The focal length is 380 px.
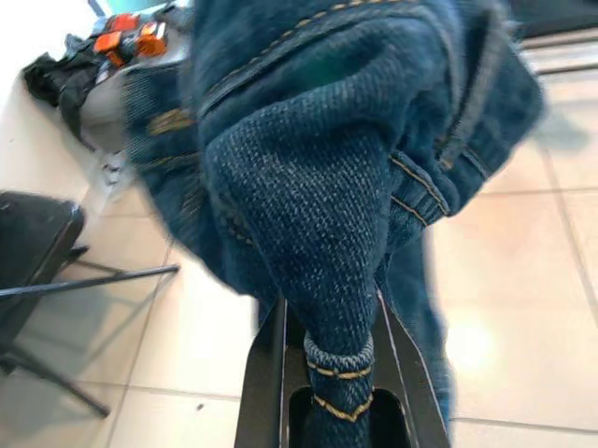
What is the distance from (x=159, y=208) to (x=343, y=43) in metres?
0.084

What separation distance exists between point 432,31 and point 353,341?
0.058 metres

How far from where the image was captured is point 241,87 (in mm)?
79

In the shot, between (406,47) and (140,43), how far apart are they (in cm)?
119.6

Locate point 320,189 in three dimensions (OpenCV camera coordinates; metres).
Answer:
(0.003, -0.005, 0.063)

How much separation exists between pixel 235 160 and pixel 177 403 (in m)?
1.004

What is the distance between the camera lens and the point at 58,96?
1.050 meters

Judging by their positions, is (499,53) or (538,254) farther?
(538,254)

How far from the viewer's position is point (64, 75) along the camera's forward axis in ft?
3.466

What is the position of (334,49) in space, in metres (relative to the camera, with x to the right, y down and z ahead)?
(0.006, -0.032, 0.069)

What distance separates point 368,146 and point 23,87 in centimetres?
133.5

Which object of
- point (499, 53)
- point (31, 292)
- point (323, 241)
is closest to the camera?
point (323, 241)

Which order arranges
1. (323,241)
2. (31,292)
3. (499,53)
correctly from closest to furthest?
(323,241)
(499,53)
(31,292)

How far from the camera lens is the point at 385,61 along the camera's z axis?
0.212 feet

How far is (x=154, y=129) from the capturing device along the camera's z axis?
120 millimetres

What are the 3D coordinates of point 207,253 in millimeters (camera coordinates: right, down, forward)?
(-28, 9, 116)

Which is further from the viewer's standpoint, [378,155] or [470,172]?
[470,172]

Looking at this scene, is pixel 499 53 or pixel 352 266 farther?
pixel 499 53

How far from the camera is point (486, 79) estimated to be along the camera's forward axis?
0.106 m

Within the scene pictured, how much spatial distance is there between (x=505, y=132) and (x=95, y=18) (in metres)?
1.604

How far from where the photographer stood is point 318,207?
62 millimetres

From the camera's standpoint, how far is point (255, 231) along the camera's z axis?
0.215 feet

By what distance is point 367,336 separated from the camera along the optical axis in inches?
2.61
